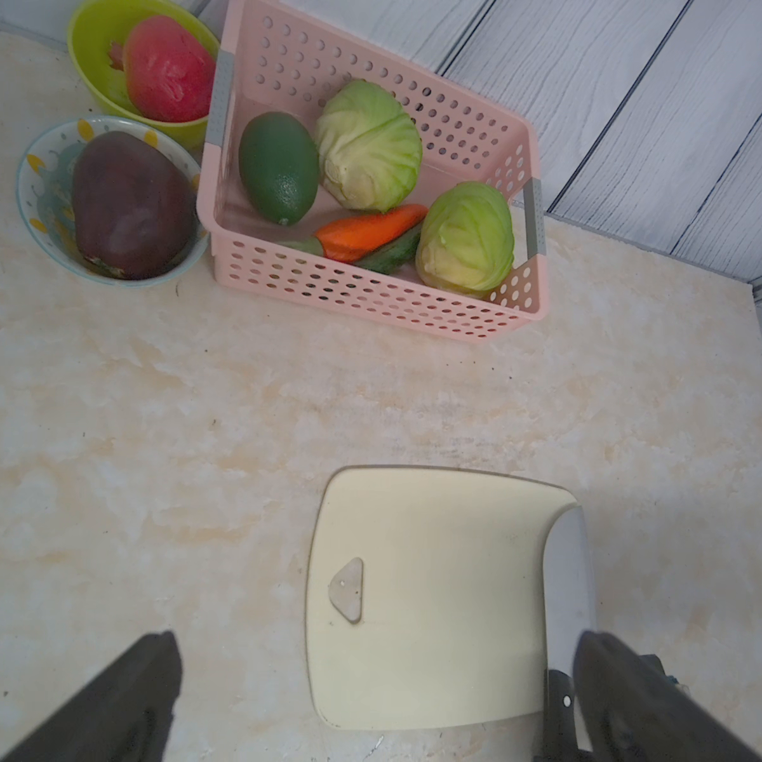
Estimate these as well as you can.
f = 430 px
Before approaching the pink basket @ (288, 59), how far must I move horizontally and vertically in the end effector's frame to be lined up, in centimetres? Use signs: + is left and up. [6.1, 16.3]
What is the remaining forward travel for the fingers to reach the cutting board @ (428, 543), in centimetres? 21.5
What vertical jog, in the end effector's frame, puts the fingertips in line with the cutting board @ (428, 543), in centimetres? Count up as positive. -19.2
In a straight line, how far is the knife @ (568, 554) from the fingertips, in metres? 0.408
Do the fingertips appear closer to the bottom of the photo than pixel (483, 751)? no
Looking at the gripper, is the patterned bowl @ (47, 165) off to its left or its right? left
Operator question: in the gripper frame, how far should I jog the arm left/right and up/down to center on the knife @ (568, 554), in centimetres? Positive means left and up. [-21.1, -24.2]
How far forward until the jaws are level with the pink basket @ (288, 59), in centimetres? 39.7
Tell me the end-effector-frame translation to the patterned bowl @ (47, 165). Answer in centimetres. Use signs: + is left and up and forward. [20.9, 8.6, 25.9]
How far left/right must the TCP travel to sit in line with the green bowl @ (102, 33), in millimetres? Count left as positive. 201
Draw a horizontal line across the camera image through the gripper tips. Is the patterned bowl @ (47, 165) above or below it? above
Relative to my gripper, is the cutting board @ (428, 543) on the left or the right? right
